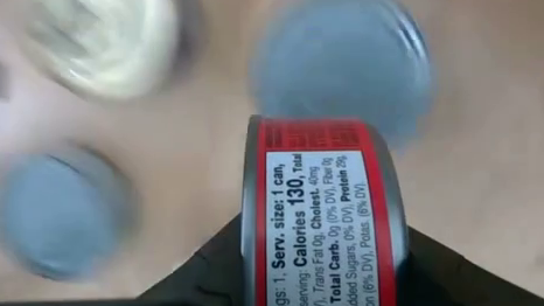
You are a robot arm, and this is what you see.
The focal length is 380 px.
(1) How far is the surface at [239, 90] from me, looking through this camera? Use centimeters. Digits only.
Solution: 23
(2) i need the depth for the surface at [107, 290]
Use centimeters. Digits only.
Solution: 29
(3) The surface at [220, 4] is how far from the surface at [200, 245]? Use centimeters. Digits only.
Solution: 16
